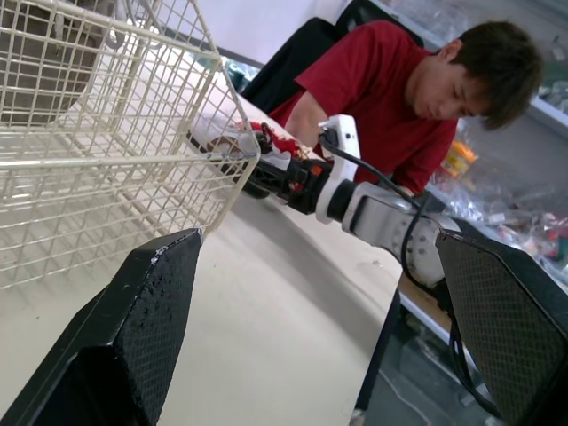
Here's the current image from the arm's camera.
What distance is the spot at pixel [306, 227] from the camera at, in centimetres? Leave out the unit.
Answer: 42.5
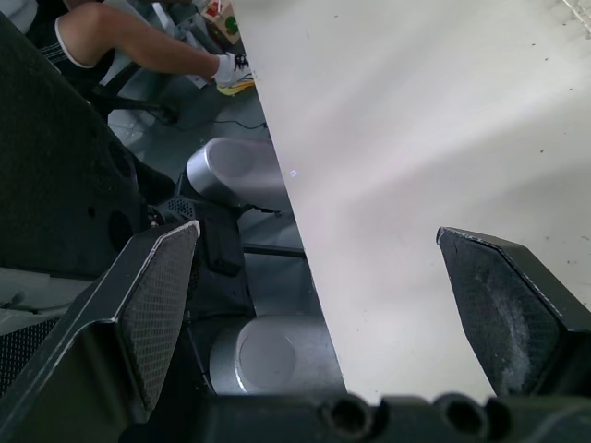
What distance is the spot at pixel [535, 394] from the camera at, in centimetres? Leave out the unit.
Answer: 6.5
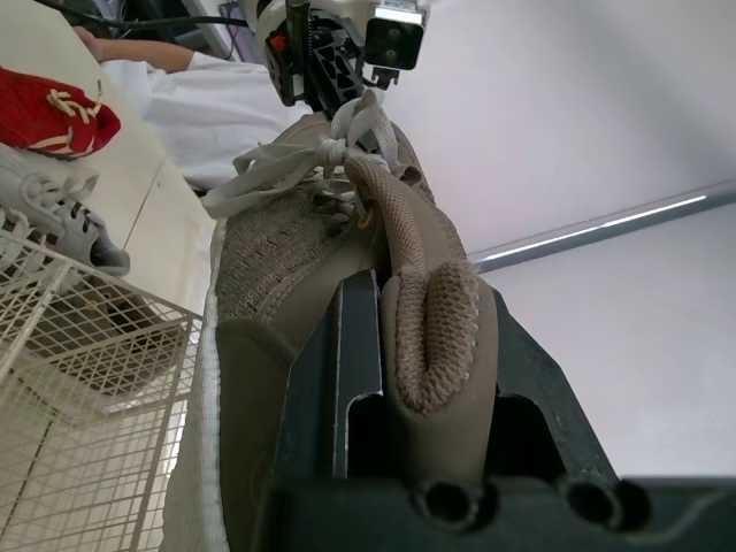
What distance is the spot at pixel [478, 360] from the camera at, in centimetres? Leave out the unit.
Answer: 6.2
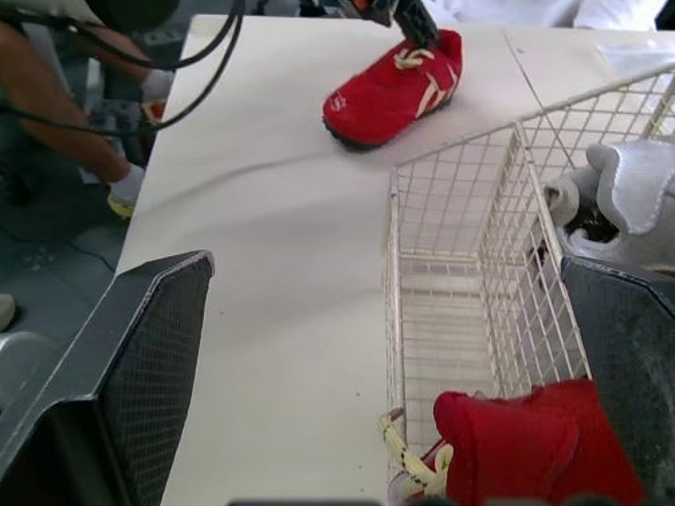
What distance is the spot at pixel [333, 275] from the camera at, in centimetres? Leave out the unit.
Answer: 36.8
